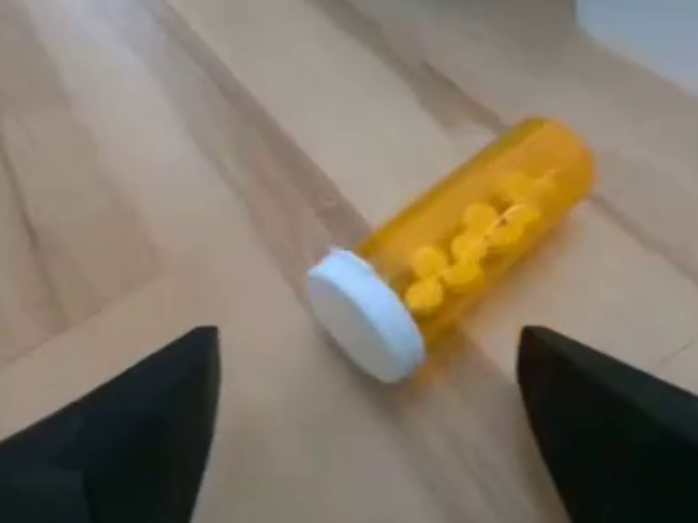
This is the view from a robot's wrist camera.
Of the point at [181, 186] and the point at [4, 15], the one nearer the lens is the point at [181, 186].
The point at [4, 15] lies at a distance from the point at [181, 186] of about 13.1 cm.
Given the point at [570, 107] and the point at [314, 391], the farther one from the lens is the point at [570, 107].
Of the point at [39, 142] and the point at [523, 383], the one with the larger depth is the point at [39, 142].
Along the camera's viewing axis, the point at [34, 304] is 14.1 cm out.
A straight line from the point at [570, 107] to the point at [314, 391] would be 10.4 cm long.
